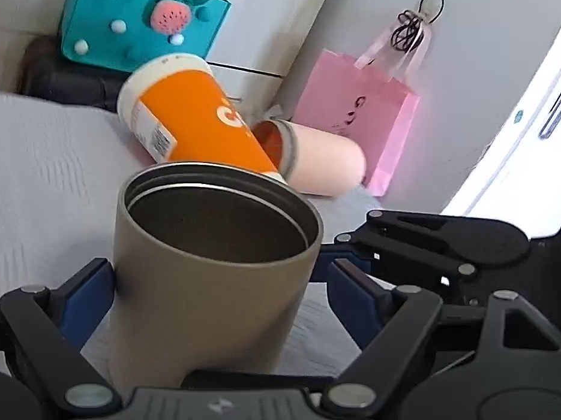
Going by the picture, should the patterned table cloth seen at (x=0, y=199) be shifted left or right to make it less off-centre?
right
Assuming the tan tumbler seen at (x=243, y=236) and the orange paper cup seen at (x=173, y=104) were identical in real size, which would cover fewer pixels, the orange paper cup seen at (x=173, y=104) or the tan tumbler seen at (x=243, y=236)?
the orange paper cup
With x growing to the right, is centre_x minus the patterned table cloth seen at (x=0, y=199)'s x less than zero?
no
If the tan tumbler seen at (x=243, y=236) and the orange paper cup seen at (x=173, y=104) were towed in a line straight toward the camera, would the tan tumbler seen at (x=243, y=236) be in front?
yes
